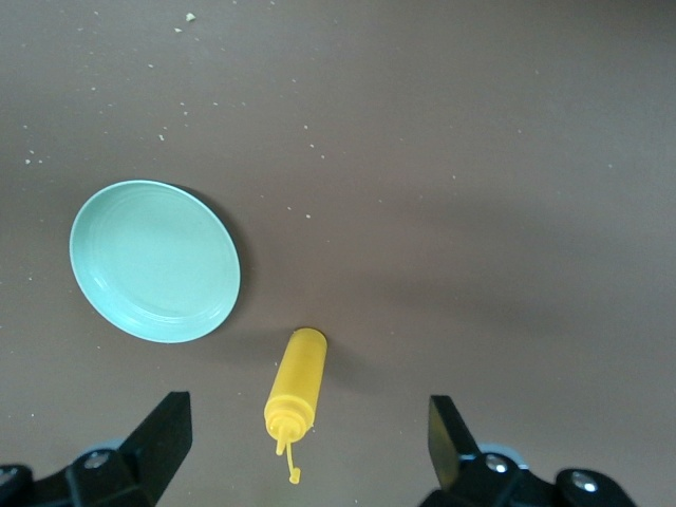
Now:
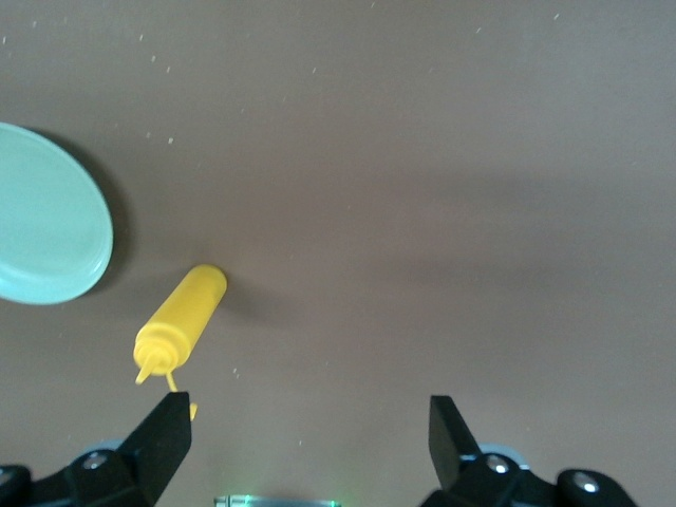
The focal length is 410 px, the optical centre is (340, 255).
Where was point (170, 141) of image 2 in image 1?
[307, 216]
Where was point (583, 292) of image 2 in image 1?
[659, 406]
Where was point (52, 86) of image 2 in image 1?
[215, 155]
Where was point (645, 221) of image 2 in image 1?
out of view
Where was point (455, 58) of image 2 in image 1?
[582, 186]
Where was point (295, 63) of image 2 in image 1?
[436, 169]
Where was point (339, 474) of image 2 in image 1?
out of view
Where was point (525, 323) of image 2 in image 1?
[597, 426]
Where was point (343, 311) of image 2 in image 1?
[428, 387]
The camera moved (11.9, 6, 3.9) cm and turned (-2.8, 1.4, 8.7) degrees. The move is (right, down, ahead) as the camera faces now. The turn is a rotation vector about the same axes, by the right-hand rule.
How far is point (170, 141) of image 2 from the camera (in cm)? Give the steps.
Same point in image 1: (307, 216)
Lens distortion: small
Corrected for the turn = (307, 216) rotated by (2.8, -1.4, -8.7) degrees = (290, 202)
Shift in x = 290 − 170 = 120 px
Pixels from centre = 290 − 340 = -50 px
Depth = (focal length × move right − pixels from centre × move ahead) / shift = (410 × 11.9 − (-50) × 3.9) / 120 = (4879 − (-195)) / 120 = 5074 / 120 = 42.3 cm
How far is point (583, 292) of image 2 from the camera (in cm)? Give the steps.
Same point in image 1: (659, 406)
Lens distortion: small
Corrected for the turn = (659, 406) rotated by (2.8, -1.4, -8.7) degrees = (656, 334)
Shift in x = 656 − 583 = 73 px
Pixels from centre = 656 − 340 = 316 px
Depth = (focal length × move right − pixels from centre × move ahead) / shift = (410 × 11.9 − 316 × 3.9) / 73 = (4879 − 1232.4) / 73 = 3646.6 / 73 = 50.0 cm
